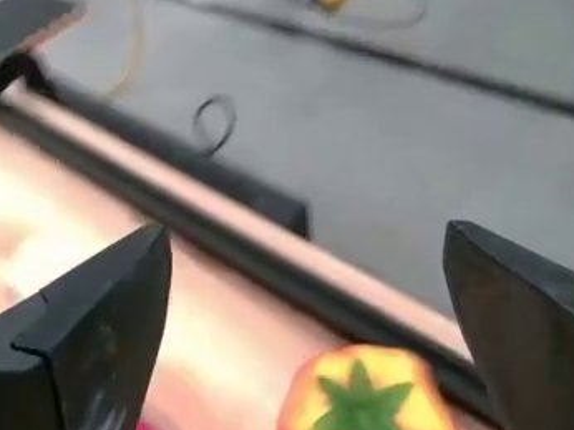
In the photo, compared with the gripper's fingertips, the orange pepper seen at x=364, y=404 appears lower.
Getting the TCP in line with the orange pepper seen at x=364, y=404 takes 35 millimeters to the right and 128 millimeters down.
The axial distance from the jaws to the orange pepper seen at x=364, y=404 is 85 millimeters.
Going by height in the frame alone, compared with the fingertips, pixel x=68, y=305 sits lower.
